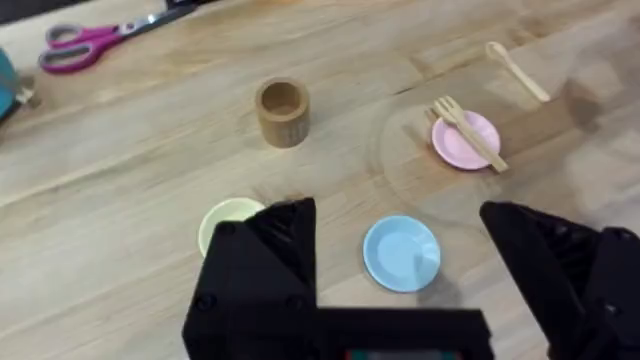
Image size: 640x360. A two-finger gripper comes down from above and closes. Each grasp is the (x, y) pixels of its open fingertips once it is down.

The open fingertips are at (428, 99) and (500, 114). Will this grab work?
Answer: No

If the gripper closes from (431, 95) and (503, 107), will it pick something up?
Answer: No

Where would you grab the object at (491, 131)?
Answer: [[426, 129], [502, 145]]

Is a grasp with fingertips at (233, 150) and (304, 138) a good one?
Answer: No

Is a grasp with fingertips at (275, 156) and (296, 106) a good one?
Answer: No

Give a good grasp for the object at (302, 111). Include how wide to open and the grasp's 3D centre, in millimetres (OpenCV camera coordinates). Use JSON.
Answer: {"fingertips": [[249, 118], [317, 111]], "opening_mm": 78, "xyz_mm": [-38, -79, 415]}

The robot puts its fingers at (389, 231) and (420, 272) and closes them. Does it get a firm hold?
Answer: No

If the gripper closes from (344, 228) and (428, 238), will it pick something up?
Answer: No

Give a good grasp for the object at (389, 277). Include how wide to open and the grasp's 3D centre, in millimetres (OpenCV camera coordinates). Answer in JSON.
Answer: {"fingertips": [[369, 222], [430, 288]], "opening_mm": 90, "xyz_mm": [86, 74, 381]}

